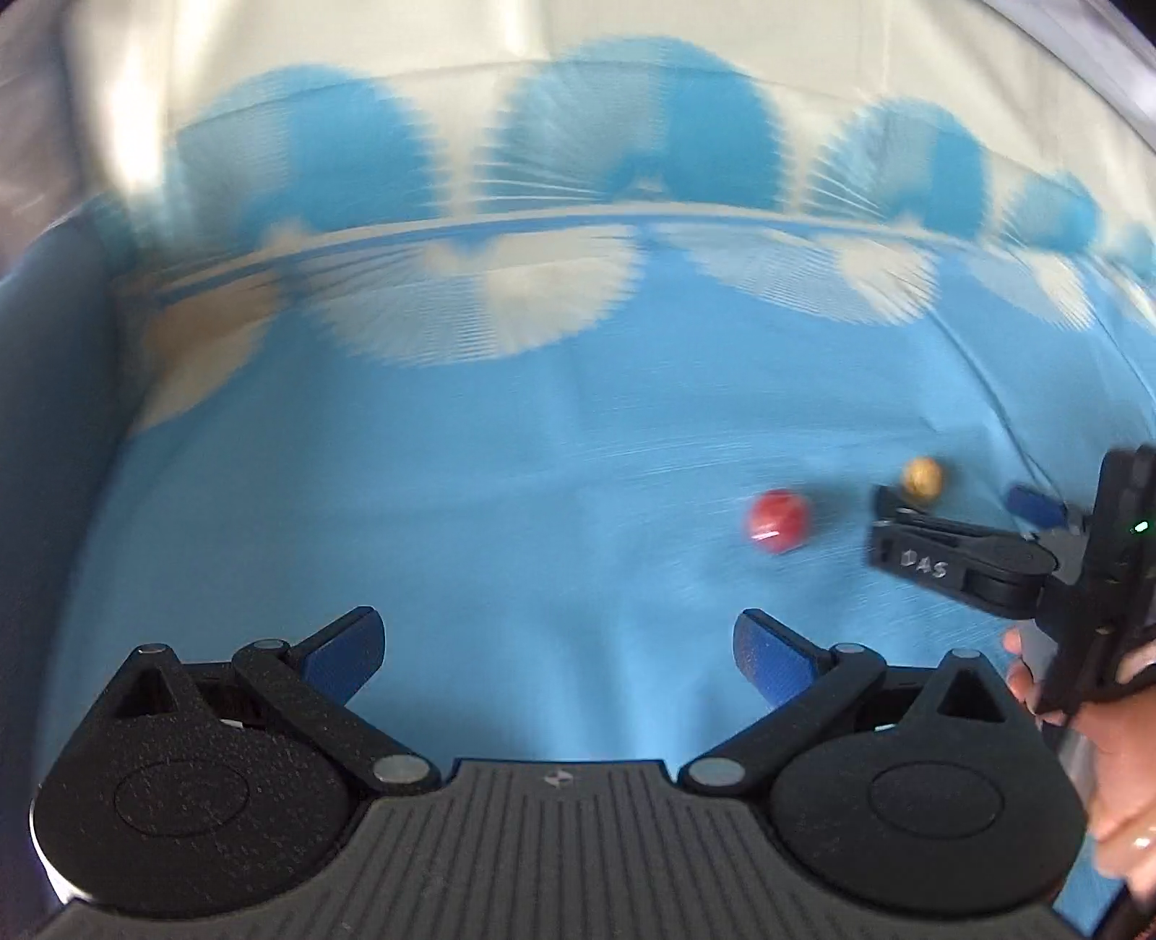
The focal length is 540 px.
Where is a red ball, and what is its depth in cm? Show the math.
Position in the image: (777, 520)
Edge pixels: (777, 489), (777, 554)
Apparent size = 554 - 489 = 65 px
True size ≈ 3.0 cm
Depth = focal length * true size / apparent size = 540 * 3.0 / 65 = 24.9 cm
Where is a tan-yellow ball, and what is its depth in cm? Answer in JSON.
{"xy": [922, 477], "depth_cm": 24.9}
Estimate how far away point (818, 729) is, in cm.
6.7
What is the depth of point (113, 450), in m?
0.298
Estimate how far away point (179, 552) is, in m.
0.252
